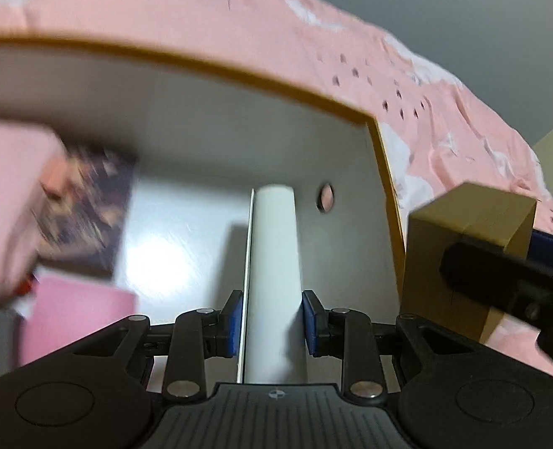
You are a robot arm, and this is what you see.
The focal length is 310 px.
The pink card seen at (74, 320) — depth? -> 15.0 centimeters
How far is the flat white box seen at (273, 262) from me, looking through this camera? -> 16.0 centimeters
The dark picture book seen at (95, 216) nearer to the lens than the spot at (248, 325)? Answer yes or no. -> no
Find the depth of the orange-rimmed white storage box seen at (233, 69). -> 15.5 centimeters
